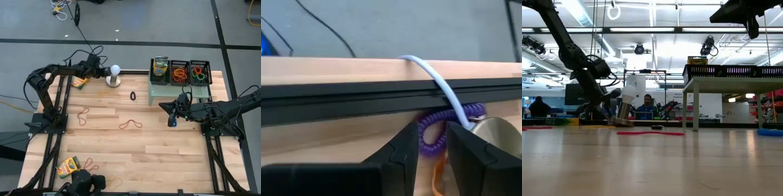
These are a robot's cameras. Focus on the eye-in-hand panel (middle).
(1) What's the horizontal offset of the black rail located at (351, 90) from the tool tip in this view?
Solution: 4.9 centimetres to the left
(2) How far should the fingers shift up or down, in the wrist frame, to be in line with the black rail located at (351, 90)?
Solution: 2.5 centimetres up
